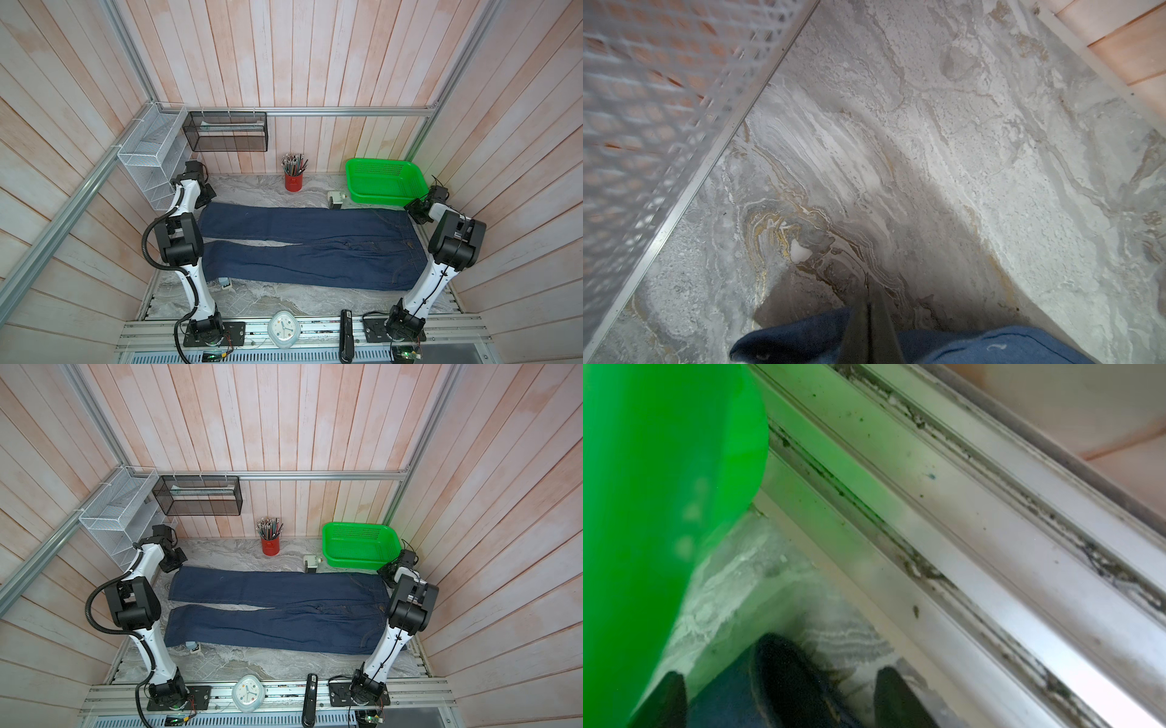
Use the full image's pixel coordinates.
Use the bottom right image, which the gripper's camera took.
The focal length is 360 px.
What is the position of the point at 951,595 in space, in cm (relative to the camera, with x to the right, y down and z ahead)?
(2.3, 1.4, 13.0)

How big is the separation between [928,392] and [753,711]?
0.123 metres

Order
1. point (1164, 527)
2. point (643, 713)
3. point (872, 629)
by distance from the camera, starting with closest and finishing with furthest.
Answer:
point (643, 713)
point (872, 629)
point (1164, 527)

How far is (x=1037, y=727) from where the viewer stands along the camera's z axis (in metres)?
0.124

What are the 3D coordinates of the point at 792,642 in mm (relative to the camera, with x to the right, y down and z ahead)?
(-29, 30, 125)

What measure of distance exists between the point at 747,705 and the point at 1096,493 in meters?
0.131

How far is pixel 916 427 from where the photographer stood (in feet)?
0.462

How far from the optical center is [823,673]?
0.410 ft

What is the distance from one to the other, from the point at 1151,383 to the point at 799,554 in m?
0.096

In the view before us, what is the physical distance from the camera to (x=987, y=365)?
12.3cm

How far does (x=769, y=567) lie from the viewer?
12.4cm

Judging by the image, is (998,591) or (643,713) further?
(998,591)

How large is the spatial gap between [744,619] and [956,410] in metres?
0.106

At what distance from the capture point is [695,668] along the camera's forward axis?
0.440 ft

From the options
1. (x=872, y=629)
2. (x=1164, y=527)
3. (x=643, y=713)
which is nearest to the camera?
(x=643, y=713)

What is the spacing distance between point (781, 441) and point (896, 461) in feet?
0.146

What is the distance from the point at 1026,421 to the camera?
139 mm

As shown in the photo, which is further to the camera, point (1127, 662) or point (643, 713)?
point (1127, 662)

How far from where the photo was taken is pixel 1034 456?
13.9 cm

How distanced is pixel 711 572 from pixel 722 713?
1.76 inches

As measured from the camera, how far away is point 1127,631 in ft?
0.437

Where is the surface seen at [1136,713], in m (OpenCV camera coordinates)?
(0.068, 0.040, 0.128)

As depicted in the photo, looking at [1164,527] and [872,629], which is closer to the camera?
[872,629]
